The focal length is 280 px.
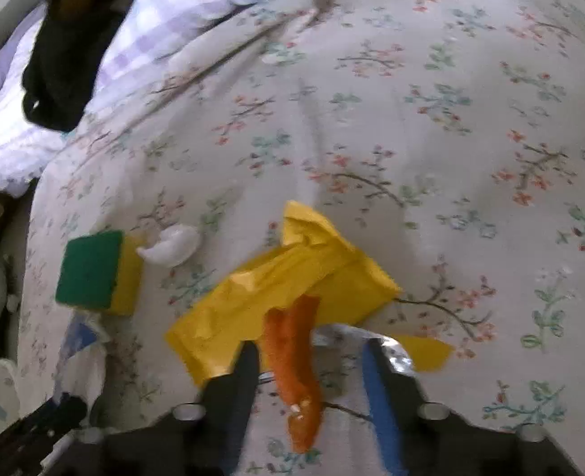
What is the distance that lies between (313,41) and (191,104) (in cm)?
12.2

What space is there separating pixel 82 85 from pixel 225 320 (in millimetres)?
327

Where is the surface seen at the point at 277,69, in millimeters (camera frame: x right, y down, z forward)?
(-15, -145, 240)

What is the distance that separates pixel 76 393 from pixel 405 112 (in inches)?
11.77

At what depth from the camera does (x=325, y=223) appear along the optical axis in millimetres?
152

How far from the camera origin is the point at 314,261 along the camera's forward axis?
15.1cm

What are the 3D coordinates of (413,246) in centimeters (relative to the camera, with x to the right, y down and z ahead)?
(6.1, 0.4, 14.9)

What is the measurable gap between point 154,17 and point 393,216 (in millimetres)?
257

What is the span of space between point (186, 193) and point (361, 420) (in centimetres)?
19.3

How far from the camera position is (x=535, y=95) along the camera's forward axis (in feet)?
0.484

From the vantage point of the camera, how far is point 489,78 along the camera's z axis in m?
0.165

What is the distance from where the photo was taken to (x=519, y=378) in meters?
0.105

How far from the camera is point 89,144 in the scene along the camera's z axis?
0.990 ft

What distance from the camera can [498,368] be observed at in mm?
111

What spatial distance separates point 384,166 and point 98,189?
0.981 feet

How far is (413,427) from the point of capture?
6.3 cm

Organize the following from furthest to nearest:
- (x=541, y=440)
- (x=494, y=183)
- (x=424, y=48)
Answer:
1. (x=424, y=48)
2. (x=494, y=183)
3. (x=541, y=440)

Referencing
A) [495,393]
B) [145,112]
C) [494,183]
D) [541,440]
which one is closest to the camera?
[541,440]

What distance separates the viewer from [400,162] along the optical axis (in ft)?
0.553

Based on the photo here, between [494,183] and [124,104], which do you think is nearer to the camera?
[494,183]

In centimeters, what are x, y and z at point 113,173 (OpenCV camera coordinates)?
(-19.3, -7.1, 29.2)
